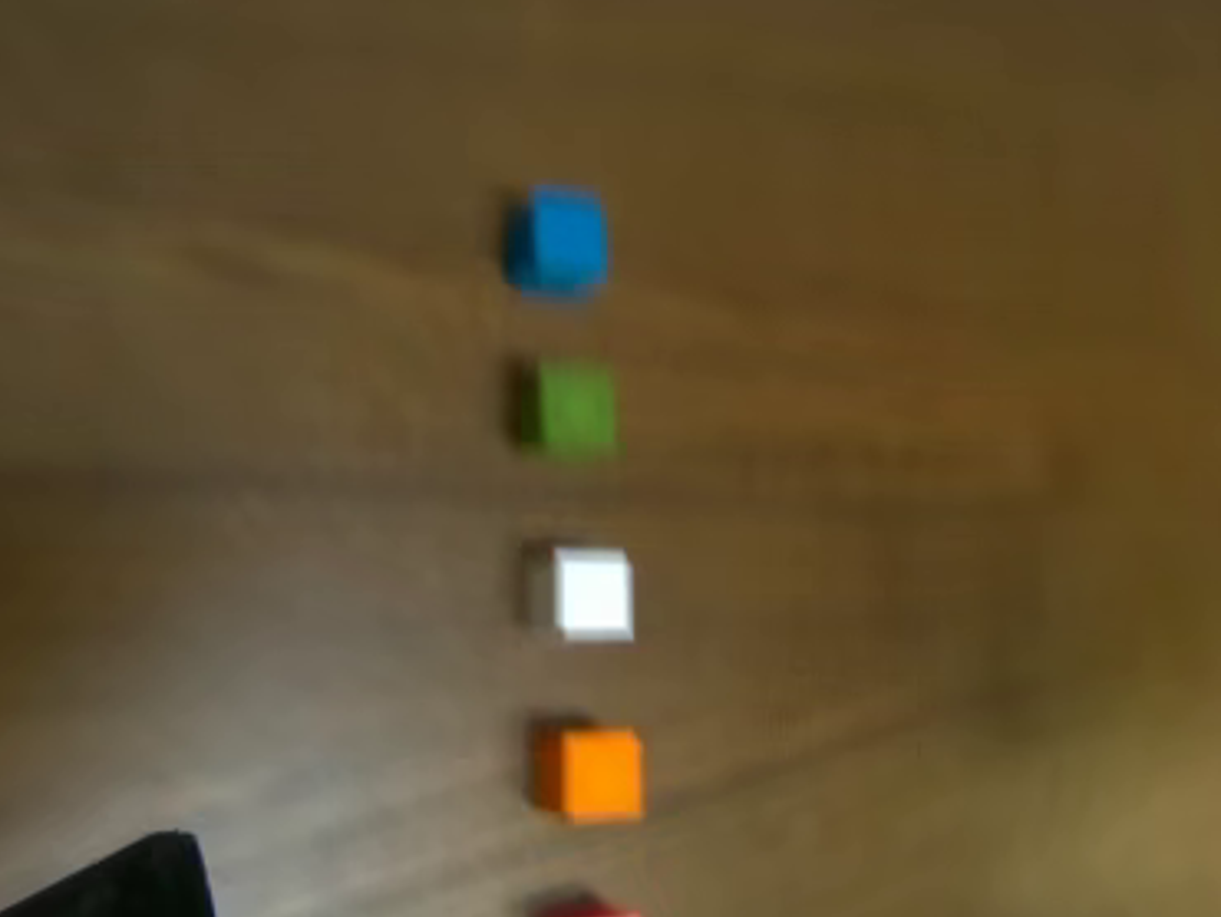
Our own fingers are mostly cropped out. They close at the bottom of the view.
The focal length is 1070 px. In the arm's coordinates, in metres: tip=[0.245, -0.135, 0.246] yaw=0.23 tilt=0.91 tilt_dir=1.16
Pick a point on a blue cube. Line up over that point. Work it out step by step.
Blue cube: at (556, 239)
Spot straight below the gripper: (208, 785)
Error right in the image ≈ 0.084 m
Error up in the image ≈ 0.183 m
Image right, in the arm's axes = (cos(yaw), sin(yaw)) = (cos(0.23), sin(0.23)) = (0.974, 0.228)
Image up, in the arm's axes = (-sin(yaw), cos(yaw)) = (-0.228, 0.974)
Move = error right × image right + error up × image up = 0.084 × (0.974, 0.228) + 0.183 × (-0.228, 0.974) = (0.040, 0.197) m
Goal = tip + move = (0.245, -0.135) + (0.040, 0.197) = (0.285, 0.062) m
Distance to move = √(0.040² + 0.197²) = 0.201 m
Lined up already (within 0.02 m)? 0.201 ≥ 0.02, so no
